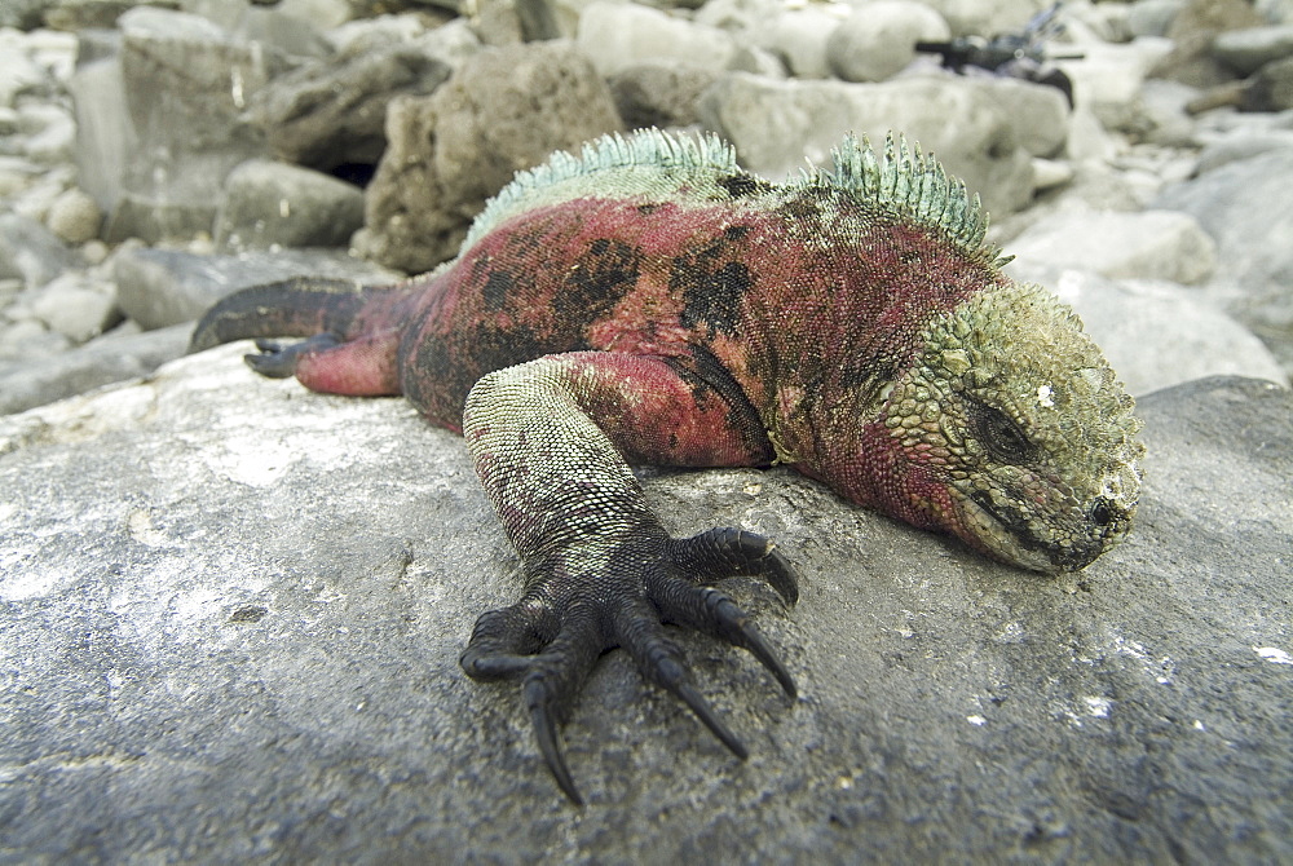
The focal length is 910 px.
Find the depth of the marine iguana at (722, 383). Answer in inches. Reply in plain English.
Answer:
Judging by eye, the marine iguana at (722, 383) is 16 in from the camera.
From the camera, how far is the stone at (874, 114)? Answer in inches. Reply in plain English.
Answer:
The estimated depth of the stone at (874, 114) from the camera is 47 in.
